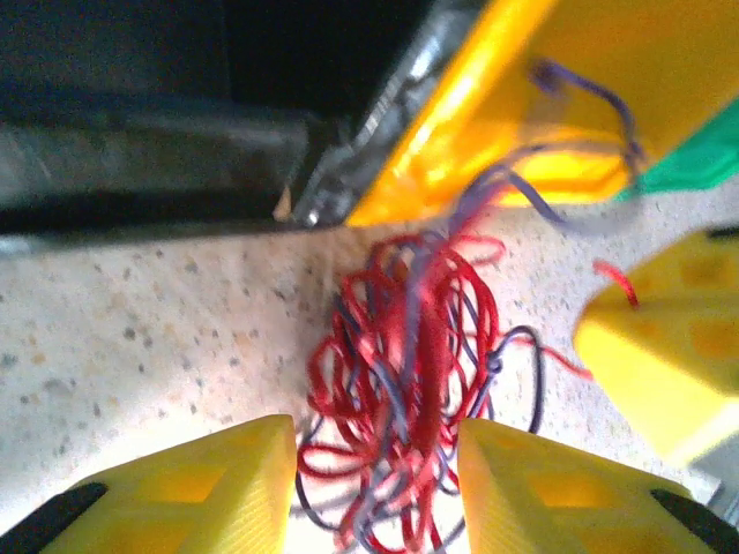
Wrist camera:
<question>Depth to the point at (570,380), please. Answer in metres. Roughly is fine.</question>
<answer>The camera is 0.23 metres from the point at (570,380).</answer>
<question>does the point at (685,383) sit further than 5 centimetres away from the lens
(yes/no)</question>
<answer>Yes.</answer>
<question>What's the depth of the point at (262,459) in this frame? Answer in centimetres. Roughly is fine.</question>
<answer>7 centimetres from the camera.</answer>
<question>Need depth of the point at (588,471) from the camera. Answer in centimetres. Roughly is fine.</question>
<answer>Maybe 7 centimetres.</answer>
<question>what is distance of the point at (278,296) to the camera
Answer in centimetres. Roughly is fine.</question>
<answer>Roughly 12 centimetres.</answer>
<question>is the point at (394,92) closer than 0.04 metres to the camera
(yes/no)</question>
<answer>No.</answer>
